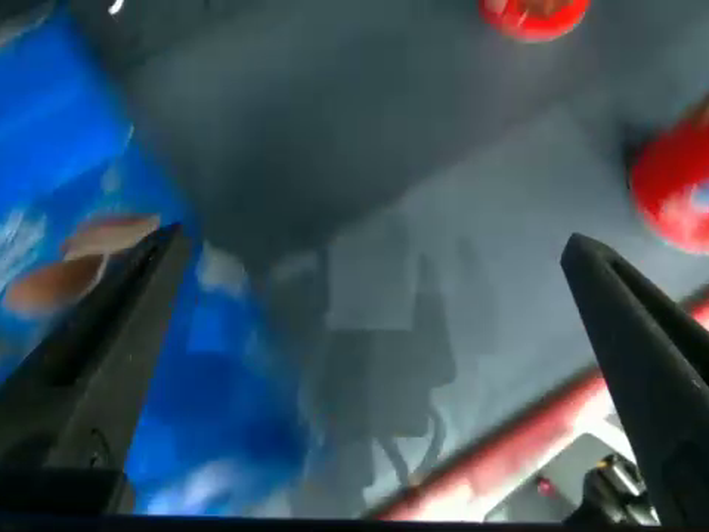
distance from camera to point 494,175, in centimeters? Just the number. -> 26.9
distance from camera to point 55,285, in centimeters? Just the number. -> 21.2
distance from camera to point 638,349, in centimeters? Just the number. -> 9.8
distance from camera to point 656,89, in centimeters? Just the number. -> 28.4
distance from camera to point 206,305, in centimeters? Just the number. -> 15.3
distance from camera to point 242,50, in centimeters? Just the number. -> 29.6
